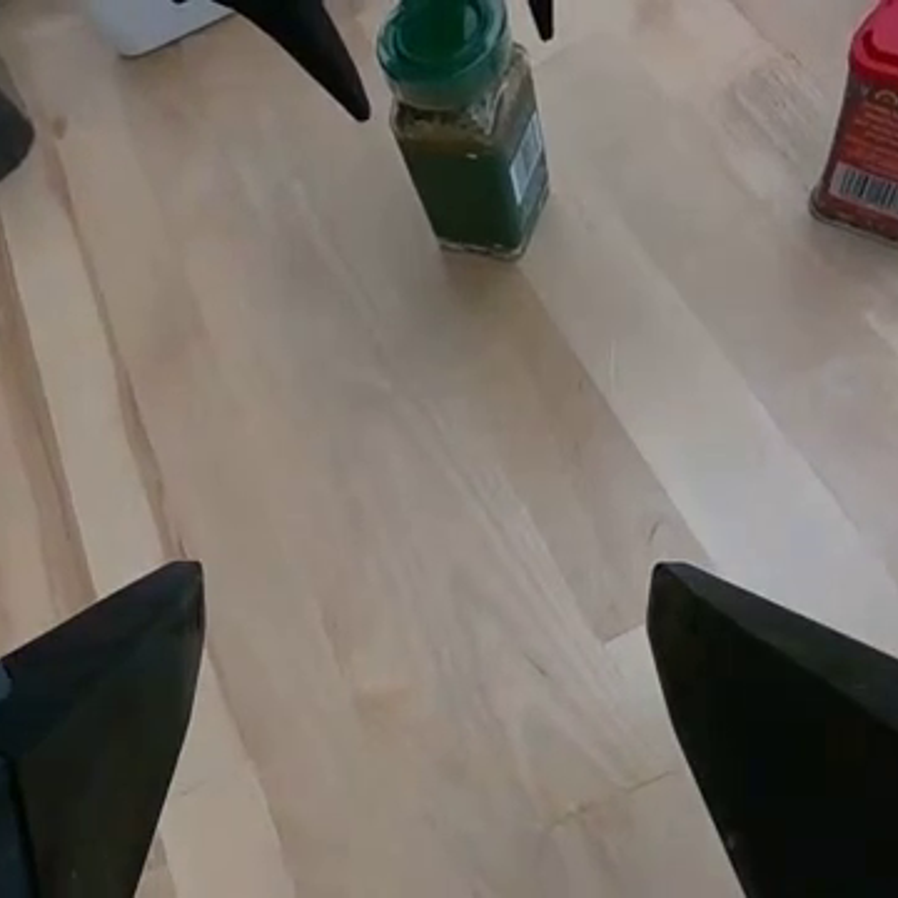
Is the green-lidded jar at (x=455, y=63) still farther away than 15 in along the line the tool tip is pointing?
no

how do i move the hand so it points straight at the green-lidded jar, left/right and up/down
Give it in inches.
right: 1.0 in, then up: 3.2 in

